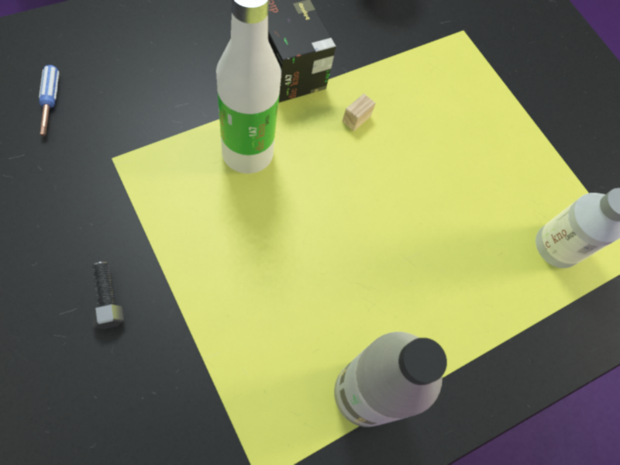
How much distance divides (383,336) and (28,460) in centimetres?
33.6

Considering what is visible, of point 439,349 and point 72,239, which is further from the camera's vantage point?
point 72,239

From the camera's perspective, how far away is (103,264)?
1.751 feet

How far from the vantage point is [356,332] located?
0.554 m

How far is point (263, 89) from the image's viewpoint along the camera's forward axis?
484 mm

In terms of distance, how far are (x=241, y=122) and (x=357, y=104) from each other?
6.83 inches

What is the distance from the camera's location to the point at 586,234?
540mm

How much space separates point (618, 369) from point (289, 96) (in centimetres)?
138.6

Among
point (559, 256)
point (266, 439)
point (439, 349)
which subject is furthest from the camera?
point (559, 256)

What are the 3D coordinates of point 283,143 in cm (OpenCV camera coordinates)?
(-3.2, -10.5, 63.3)

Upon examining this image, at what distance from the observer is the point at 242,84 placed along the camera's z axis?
0.476 meters

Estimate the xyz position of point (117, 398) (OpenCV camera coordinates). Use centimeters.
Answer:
(-18.1, 15.6, 50.3)

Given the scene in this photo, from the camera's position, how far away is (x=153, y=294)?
546 millimetres

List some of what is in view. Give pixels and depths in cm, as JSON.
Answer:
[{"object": "bottle", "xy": [248, 89], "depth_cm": 47.9}, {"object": "box", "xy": [299, 47], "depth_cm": 59.4}, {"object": "block", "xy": [358, 111], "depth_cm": 63.0}, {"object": "screwdriver", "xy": [48, 93], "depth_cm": 60.6}]

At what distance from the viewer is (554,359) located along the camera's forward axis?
568mm

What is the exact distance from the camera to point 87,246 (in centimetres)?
55.8

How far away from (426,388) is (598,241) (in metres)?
0.282

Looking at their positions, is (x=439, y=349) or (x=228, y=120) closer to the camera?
(x=439, y=349)
